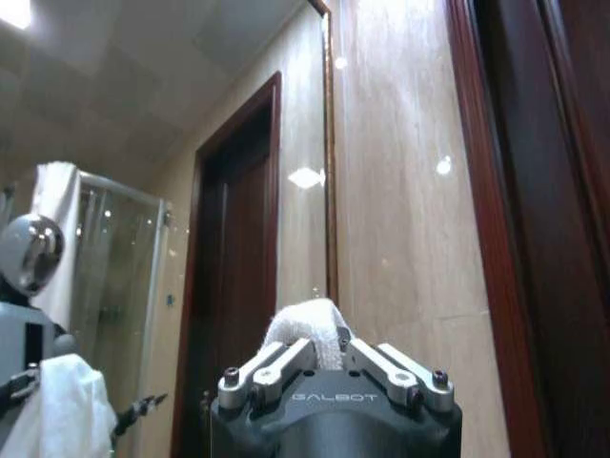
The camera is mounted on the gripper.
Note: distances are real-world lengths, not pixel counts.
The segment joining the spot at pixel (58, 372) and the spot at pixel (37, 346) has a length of 350 mm.
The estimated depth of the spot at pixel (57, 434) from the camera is 613 mm.
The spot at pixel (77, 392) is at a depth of 655 mm.
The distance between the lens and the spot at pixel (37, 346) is 889 mm.
